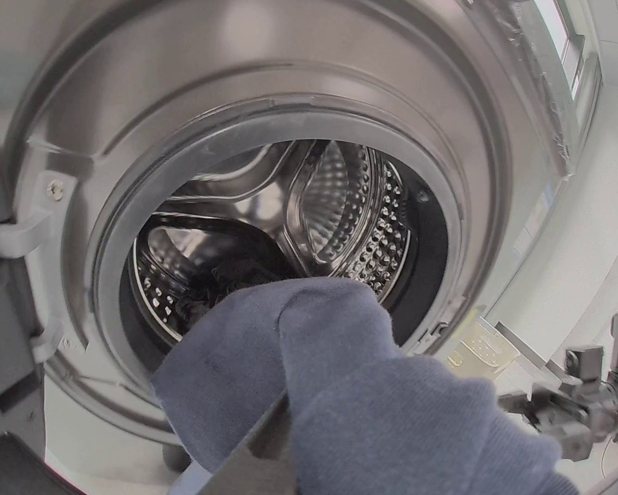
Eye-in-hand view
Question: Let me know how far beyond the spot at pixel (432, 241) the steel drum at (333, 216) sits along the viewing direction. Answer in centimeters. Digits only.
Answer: 28.7

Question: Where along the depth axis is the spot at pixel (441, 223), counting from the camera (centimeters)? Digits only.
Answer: 18.4

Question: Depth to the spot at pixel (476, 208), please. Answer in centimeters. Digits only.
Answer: 19.1

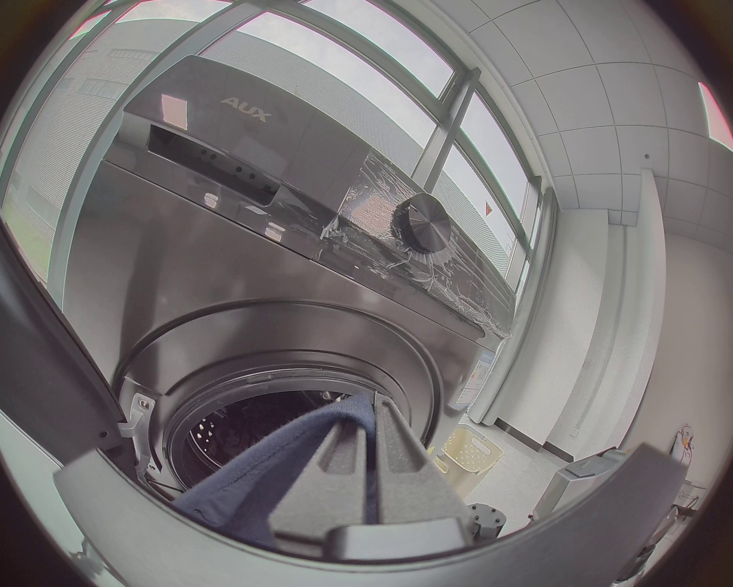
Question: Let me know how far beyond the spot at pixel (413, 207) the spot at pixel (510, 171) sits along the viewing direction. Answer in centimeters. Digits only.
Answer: 135.5

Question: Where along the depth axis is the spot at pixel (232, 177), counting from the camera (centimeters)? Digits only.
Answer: 11.2

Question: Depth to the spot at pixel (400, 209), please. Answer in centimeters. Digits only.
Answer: 17.1

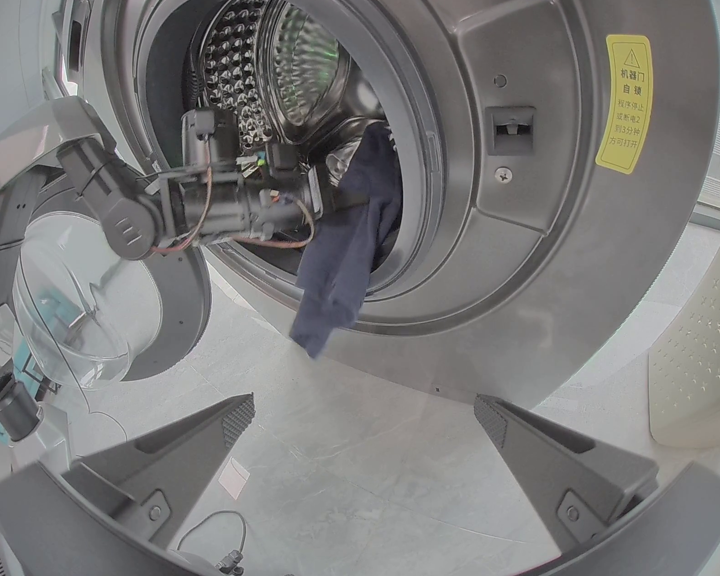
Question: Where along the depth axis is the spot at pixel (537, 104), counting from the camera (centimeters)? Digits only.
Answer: 6.2

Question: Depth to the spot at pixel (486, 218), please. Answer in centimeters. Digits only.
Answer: 11.5

